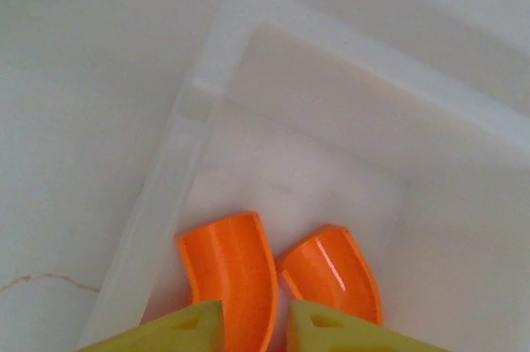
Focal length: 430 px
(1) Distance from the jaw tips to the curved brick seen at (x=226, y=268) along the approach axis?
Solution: 0.051 m
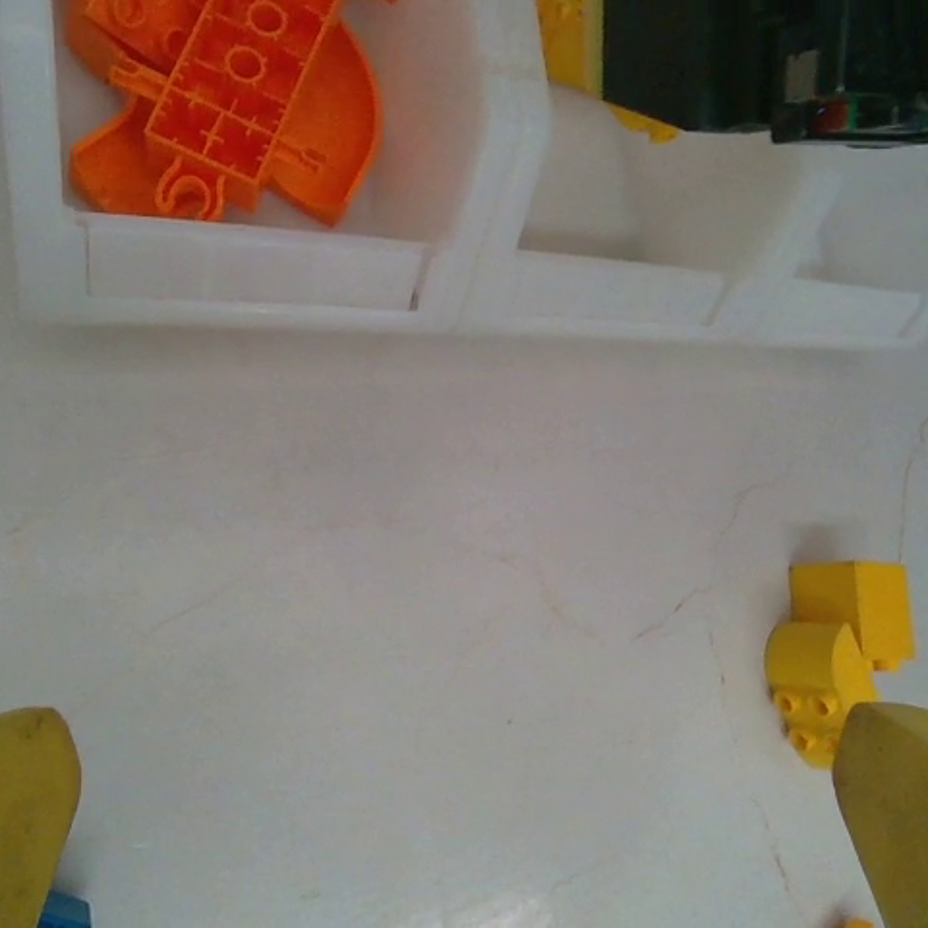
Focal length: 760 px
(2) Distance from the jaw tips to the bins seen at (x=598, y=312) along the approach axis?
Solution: 0.185 m
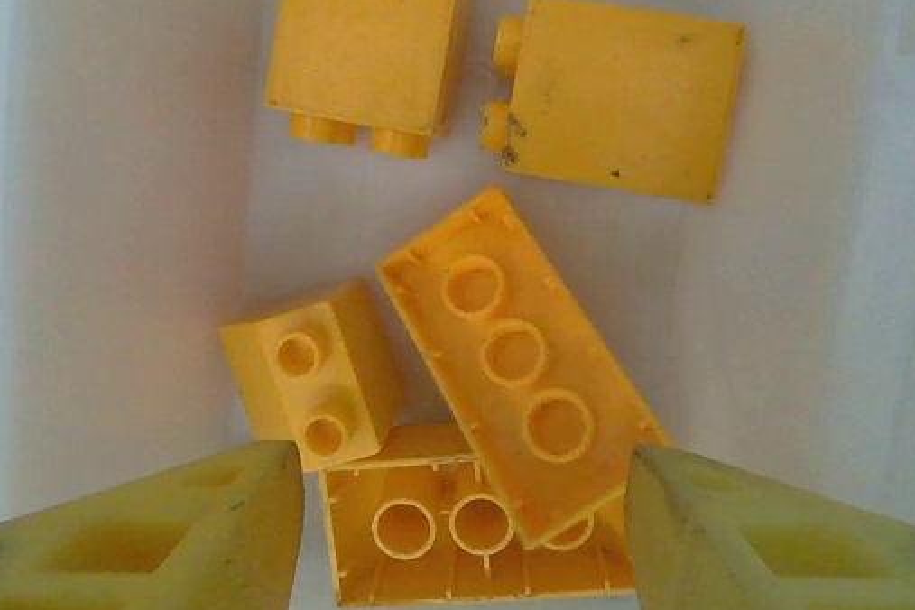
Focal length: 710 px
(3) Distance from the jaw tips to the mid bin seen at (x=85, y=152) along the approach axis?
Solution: 0.028 m
